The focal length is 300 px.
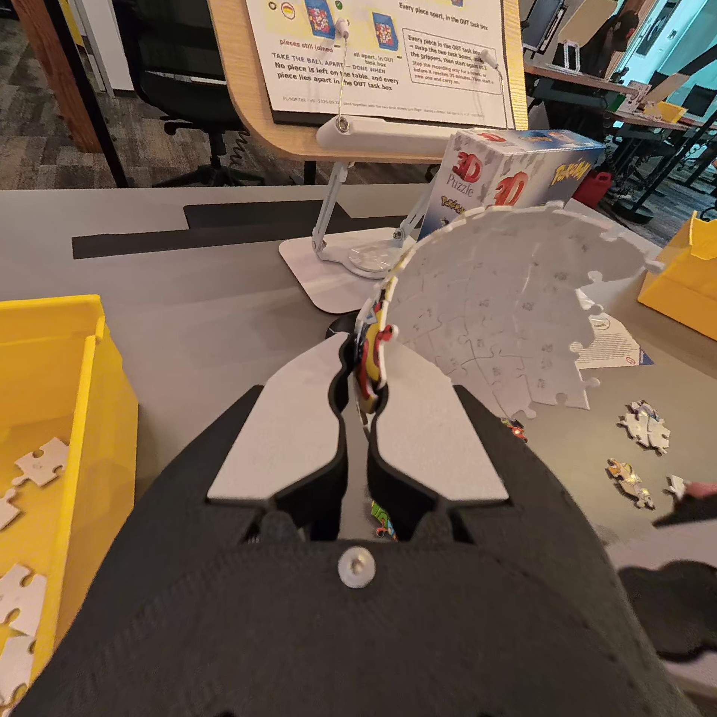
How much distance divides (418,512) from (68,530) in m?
0.132

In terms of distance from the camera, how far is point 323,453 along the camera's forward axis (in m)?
0.072

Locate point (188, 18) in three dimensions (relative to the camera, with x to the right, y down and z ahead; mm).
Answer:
(-733, -1463, 1296)

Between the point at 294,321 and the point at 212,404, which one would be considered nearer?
the point at 212,404

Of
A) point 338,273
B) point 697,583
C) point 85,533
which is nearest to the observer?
point 85,533

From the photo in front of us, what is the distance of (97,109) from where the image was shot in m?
1.312

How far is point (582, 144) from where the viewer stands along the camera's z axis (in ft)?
0.957

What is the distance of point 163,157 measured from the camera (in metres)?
2.080

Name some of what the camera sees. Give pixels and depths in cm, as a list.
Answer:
- leaflet (609,345): 41.2 cm
- yellow bin (50,427): 22.6 cm
- partly built puzzle ball (500,306): 16.0 cm
- instruction sheet holder (368,128): 25.1 cm
- puzzle box (508,174): 23.9 cm

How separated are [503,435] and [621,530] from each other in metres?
0.279

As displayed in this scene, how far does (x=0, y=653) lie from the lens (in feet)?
0.505

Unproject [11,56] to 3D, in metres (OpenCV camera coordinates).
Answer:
(-3.316, -2.881, 2.874)

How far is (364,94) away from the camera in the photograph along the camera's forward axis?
26.6cm

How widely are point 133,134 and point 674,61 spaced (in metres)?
6.704

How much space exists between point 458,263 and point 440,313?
1.16 inches

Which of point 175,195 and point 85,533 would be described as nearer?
point 85,533

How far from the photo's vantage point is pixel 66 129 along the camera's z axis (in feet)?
6.891

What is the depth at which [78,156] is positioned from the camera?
1885 millimetres
